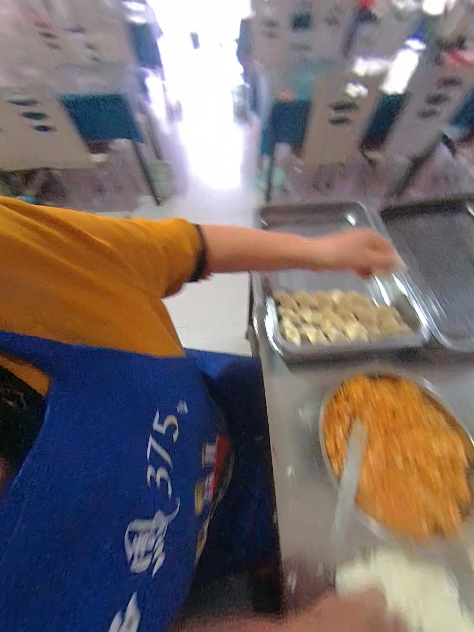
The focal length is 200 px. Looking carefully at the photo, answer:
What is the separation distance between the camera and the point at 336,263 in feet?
1.050

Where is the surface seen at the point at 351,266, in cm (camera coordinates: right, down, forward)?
(17.9, -7.7, 31.6)

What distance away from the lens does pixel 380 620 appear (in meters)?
0.276

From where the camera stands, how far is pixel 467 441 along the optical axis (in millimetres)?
308

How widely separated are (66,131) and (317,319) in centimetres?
51.6

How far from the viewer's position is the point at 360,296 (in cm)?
40.9

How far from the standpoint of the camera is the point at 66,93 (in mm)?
241

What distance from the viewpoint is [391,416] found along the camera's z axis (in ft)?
1.106

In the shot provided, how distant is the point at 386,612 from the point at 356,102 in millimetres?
1977

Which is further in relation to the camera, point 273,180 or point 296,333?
point 273,180

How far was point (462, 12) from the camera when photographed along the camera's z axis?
1.277 m

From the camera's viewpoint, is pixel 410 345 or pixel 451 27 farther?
pixel 451 27

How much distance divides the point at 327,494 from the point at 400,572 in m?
0.141

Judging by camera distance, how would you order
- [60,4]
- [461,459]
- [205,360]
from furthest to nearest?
[205,360] > [461,459] > [60,4]

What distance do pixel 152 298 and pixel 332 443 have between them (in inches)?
13.67

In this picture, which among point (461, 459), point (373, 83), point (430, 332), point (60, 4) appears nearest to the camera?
point (60, 4)

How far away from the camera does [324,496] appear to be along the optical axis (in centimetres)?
33.9

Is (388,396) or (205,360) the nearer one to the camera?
(388,396)

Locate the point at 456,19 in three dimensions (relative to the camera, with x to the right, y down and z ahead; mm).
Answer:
(1378, -1864, 1276)

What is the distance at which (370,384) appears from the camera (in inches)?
14.13

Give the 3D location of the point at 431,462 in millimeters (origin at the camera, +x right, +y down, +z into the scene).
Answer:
(288, 218, 302)

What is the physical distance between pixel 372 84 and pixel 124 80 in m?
1.700

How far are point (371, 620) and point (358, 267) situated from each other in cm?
49.0
